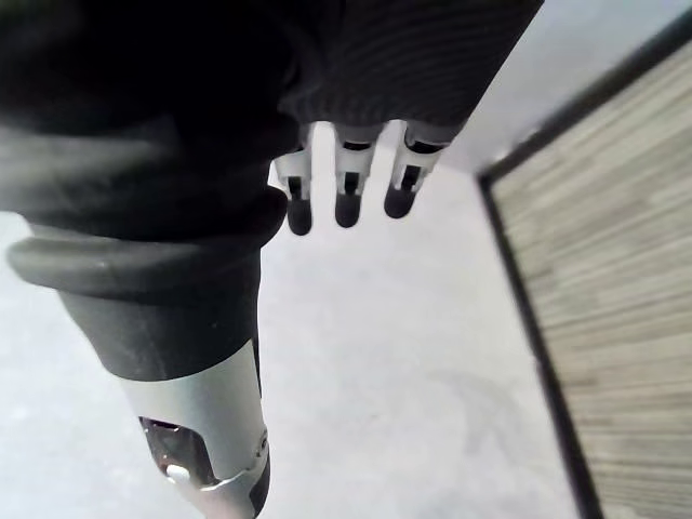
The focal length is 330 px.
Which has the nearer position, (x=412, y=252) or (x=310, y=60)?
(x=310, y=60)

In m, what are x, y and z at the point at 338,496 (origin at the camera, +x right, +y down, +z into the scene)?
(0.002, 0.299, 0.435)

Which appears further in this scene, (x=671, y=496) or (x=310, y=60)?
(x=671, y=496)

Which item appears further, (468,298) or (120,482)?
(468,298)

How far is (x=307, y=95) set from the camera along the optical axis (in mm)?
75

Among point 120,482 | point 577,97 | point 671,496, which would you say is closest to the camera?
point 120,482

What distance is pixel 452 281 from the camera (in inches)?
26.24

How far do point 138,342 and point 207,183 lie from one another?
38 mm

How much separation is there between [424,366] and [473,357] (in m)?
0.12

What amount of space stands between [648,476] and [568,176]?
51.6cm

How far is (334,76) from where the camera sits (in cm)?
7.3

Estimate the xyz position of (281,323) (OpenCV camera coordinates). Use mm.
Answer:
(-84, 77, 489)

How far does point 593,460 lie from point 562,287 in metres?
0.31

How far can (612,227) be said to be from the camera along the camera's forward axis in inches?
21.61

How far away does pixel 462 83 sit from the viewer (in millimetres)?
80

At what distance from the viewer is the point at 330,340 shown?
1.678 feet

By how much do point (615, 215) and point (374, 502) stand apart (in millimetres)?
592

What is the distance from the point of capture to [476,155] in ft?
2.49

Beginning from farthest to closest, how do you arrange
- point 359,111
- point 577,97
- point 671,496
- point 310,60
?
point 577,97 > point 671,496 > point 359,111 > point 310,60

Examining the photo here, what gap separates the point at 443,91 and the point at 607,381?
68.6 centimetres

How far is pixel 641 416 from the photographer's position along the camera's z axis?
51.4 centimetres

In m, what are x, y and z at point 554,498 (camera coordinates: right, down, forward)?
(0.380, 0.398, 0.568)

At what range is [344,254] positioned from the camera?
583 mm
